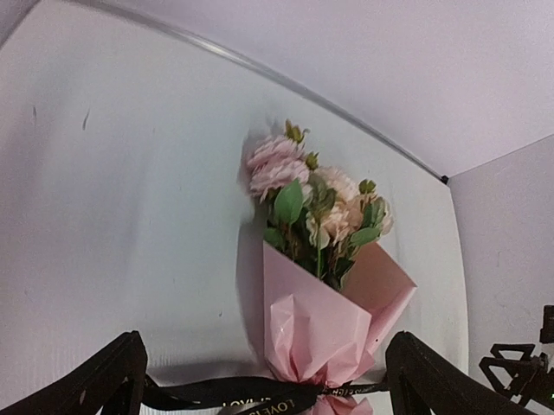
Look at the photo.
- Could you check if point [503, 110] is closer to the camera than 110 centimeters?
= Yep.
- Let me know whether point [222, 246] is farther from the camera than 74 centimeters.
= Nope.
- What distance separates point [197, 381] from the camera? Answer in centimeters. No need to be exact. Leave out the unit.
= 26
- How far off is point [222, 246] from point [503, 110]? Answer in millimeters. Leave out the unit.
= 699
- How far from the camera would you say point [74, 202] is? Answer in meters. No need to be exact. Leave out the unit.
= 0.25
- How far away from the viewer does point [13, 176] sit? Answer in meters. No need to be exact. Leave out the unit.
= 0.21
